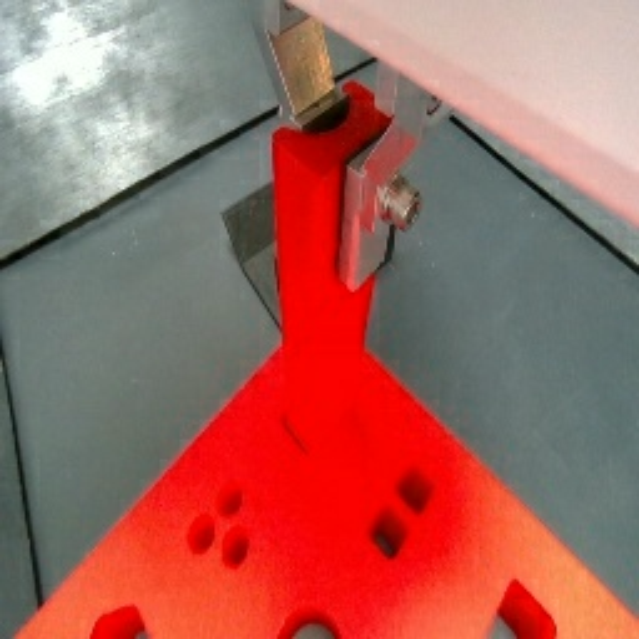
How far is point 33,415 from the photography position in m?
0.310

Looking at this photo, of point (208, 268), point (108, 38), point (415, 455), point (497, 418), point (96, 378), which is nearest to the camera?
point (415, 455)

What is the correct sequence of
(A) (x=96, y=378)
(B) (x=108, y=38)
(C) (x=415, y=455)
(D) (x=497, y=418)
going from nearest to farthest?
(C) (x=415, y=455) → (D) (x=497, y=418) → (A) (x=96, y=378) → (B) (x=108, y=38)

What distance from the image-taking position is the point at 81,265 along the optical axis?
1.260ft

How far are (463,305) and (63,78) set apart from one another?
42.8 cm

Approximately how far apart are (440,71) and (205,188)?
391mm

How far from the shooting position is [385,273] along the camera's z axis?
0.364 m

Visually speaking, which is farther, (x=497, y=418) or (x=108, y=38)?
(x=108, y=38)

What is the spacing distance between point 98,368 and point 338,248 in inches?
10.68

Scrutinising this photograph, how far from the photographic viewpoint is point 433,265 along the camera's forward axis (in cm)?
36.5

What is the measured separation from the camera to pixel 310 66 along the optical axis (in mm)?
119

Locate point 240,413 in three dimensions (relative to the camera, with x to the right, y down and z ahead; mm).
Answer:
(-45, 43, 249)

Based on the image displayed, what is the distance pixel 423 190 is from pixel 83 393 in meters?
0.352

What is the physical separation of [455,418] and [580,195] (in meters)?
0.230

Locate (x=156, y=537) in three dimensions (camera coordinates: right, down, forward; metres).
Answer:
(-0.087, 0.090, 0.216)

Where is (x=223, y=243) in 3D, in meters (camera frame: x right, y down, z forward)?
(-0.088, -0.059, 0.390)

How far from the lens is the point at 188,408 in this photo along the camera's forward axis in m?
0.308

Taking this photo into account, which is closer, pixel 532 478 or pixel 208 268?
pixel 532 478

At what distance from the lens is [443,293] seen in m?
0.349

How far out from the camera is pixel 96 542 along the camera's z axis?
263 mm

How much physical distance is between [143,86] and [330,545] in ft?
1.326

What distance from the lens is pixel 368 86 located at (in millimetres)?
506

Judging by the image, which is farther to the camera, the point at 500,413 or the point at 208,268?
the point at 208,268
